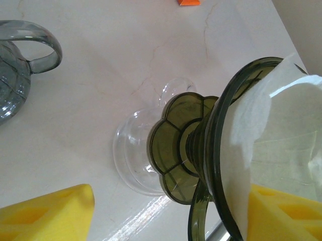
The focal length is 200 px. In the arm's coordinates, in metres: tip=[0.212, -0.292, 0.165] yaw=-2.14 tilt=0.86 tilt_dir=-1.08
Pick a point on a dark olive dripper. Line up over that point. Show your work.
Dark olive dripper: pixel (176, 145)
Where the gripper would land: (99, 184)
Error right in the picture: about 0.038 m
Error up in the picture: about 0.031 m
Picture right, in the arm's axes = (cos(yaw), sin(yaw)) = (cos(-2.14), sin(-2.14)) = (-0.539, -0.842)
Picture up, in the arm's axes = (-sin(yaw), cos(yaw)) = (0.842, -0.539)
Move = error right * picture right + error up * picture up = 0.038 * (-0.539, -0.842) + 0.031 * (0.842, -0.539) = (0.006, -0.049) m
Goal = tip + move = (0.212, -0.292) + (0.006, -0.049) = (0.218, -0.341) m
Length of the move = sqrt(0.006^2 + (-0.049)^2) = 0.049 m
Lined up before moving (within 0.02 m)? 0.049 >= 0.02, so no
